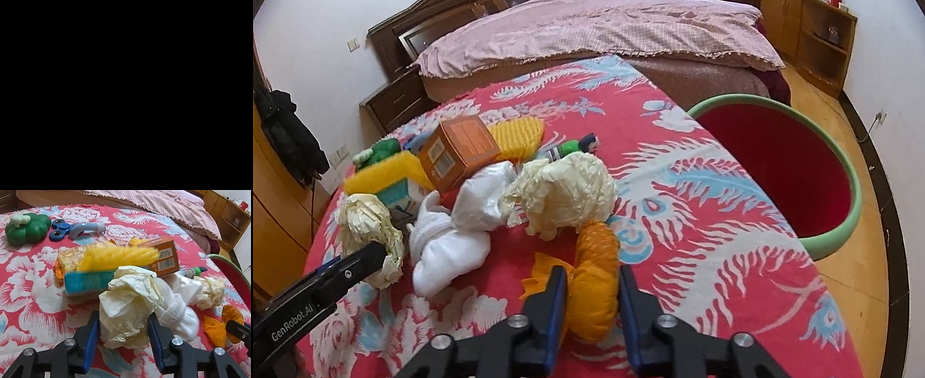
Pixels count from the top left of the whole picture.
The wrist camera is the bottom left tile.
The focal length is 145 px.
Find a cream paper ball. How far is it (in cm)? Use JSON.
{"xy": [127, 310], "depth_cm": 10.6}
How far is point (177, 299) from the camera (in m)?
0.149
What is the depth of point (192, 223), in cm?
71.9
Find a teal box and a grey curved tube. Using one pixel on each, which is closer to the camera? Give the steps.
Teal box: at (87, 282), depth ≈ 12.4 cm
Grey curved tube: at (87, 227), depth ≈ 24.4 cm
Depths: 12.4 < 24.4
Answer: teal box
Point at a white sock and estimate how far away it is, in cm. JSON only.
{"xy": [177, 317], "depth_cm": 13.9}
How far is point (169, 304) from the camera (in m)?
0.146
